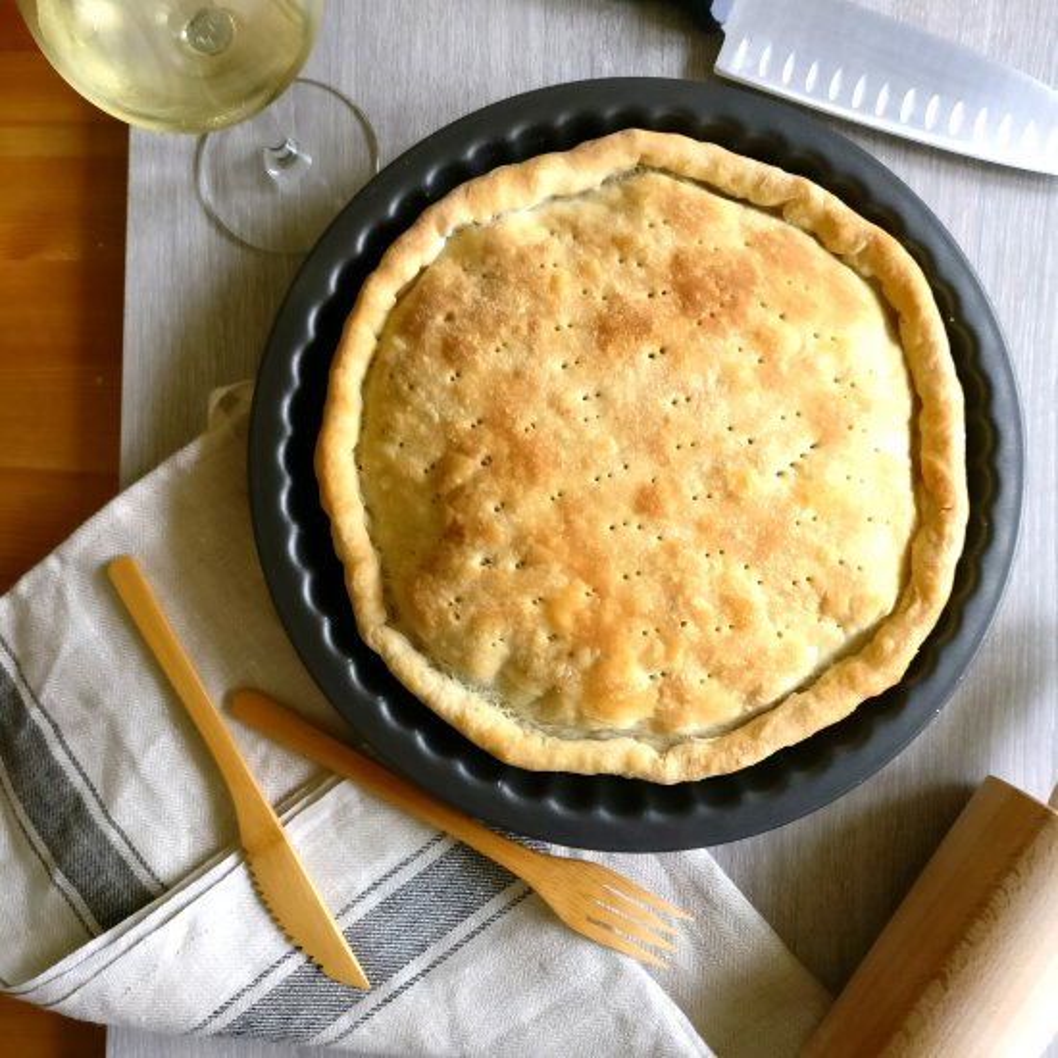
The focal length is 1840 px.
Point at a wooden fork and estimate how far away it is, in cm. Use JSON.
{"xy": [543, 872], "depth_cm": 72.0}
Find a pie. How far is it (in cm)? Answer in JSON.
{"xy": [645, 458], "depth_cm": 67.8}
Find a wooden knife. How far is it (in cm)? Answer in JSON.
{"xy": [245, 793], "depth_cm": 72.3}
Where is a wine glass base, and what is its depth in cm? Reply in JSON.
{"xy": [287, 168], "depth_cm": 75.8}
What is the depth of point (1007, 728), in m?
0.745
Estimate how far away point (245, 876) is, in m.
0.720
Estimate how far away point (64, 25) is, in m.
0.641
